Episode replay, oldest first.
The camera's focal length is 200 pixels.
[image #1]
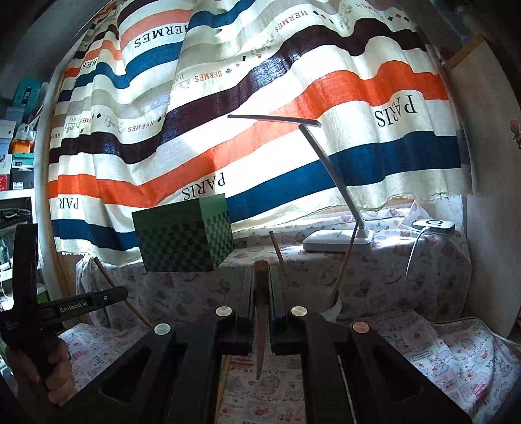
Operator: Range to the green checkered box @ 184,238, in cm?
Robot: Approximately 34.3 centimeters.
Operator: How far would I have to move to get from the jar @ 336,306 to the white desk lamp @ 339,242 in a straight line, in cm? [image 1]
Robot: Approximately 12.3 centimeters.
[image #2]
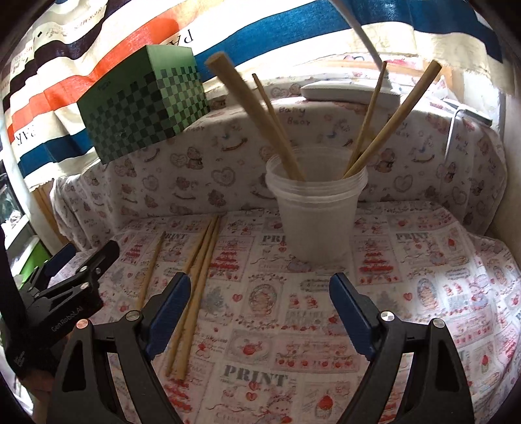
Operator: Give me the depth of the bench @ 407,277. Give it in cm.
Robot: Approximately 16.5 centimeters.
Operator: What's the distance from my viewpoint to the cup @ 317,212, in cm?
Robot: Approximately 16.2 centimeters.
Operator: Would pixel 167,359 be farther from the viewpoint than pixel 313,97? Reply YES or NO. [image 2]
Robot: NO.
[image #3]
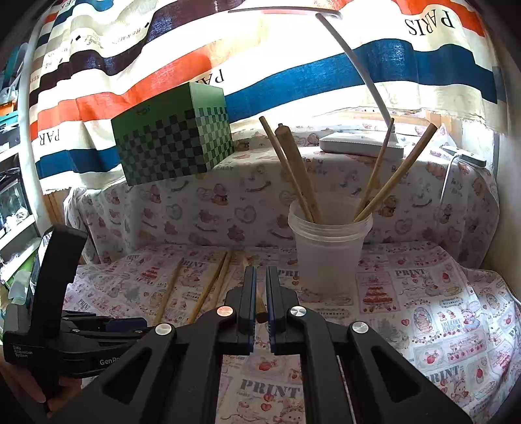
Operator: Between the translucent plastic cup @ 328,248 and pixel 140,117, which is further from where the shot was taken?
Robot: Pixel 140,117.
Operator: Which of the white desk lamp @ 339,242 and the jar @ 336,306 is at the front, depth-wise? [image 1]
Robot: The jar.
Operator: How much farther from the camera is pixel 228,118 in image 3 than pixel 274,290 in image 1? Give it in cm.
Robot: 26.8 centimeters.
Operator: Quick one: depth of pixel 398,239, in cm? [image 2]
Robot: Approximately 20.8 centimeters.
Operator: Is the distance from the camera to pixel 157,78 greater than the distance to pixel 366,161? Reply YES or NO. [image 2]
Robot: YES.
